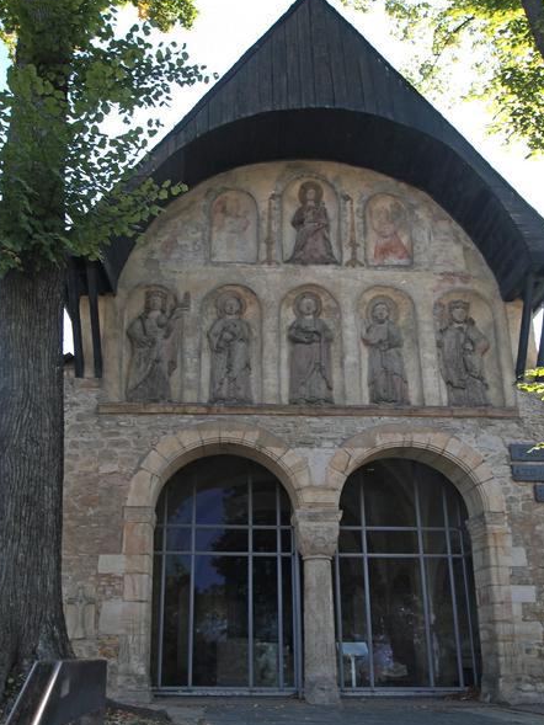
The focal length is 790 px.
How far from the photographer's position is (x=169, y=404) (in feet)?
37.8

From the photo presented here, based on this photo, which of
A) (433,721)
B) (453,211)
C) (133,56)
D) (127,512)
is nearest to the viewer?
(133,56)

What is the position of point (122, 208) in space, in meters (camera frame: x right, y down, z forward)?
(-1.32, -1.36, 7.01)

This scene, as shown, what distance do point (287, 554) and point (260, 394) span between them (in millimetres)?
2407

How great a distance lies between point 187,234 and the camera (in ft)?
41.9

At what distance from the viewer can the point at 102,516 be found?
10.9m

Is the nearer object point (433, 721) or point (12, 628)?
point (12, 628)

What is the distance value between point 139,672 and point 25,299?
18.3 ft

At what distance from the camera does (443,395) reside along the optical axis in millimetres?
11991

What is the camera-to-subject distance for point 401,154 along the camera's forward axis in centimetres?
1282

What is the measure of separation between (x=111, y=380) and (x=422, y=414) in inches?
182

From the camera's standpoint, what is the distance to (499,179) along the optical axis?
1246 cm

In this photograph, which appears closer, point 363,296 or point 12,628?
point 12,628

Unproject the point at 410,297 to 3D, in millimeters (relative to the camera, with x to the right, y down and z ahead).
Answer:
(2201, -1038, 12586)

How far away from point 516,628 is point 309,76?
872cm

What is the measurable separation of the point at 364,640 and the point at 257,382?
4.24 meters

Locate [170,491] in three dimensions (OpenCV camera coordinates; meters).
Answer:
(-1.57, 2.00, 12.27)

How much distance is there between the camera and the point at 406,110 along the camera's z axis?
12344 mm

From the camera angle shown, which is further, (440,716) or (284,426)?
(284,426)

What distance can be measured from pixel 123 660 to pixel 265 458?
3294 millimetres

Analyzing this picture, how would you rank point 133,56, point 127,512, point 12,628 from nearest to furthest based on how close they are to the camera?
point 12,628, point 133,56, point 127,512

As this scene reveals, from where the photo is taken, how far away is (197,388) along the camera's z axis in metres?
11.8

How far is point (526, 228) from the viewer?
1185 centimetres
